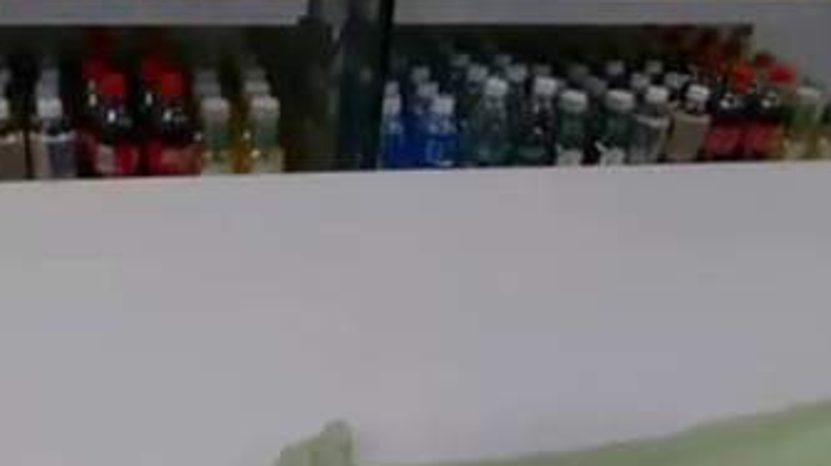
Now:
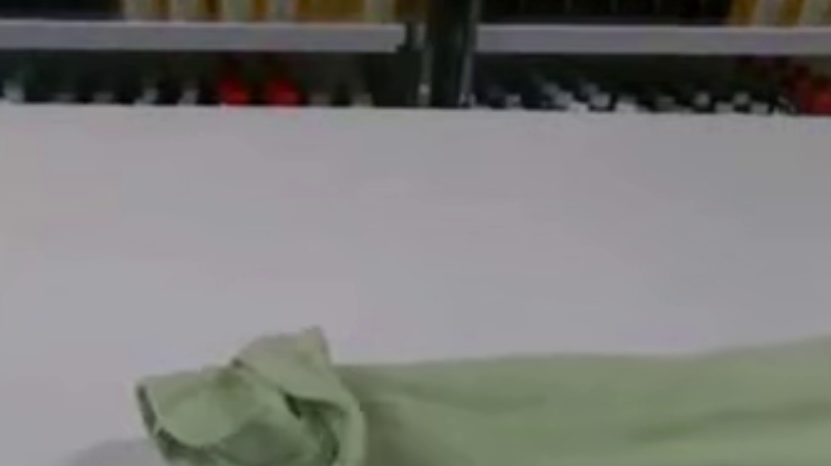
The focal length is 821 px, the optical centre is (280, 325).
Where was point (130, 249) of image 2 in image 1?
out of view
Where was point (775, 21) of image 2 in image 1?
out of view
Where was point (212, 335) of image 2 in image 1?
out of view
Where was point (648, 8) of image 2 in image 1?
out of view
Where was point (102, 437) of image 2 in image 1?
out of view
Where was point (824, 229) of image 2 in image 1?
out of view
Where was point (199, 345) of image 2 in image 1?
out of view
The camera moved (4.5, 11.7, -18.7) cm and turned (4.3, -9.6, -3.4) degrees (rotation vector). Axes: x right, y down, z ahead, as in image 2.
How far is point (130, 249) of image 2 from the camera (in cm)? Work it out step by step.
Same point in image 1: out of view, so can't triangulate
Depth by eye: about 40.0 cm
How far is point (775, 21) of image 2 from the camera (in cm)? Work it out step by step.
Same point in image 1: out of view, so can't triangulate
Depth by eye: about 129.2 cm
